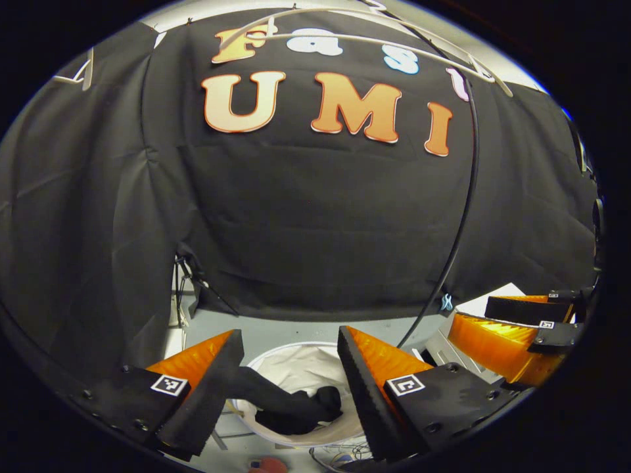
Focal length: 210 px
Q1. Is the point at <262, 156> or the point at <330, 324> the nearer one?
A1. The point at <262, 156>.

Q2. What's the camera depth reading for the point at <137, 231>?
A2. 58.4 centimetres.

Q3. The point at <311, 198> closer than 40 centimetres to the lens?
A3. No.

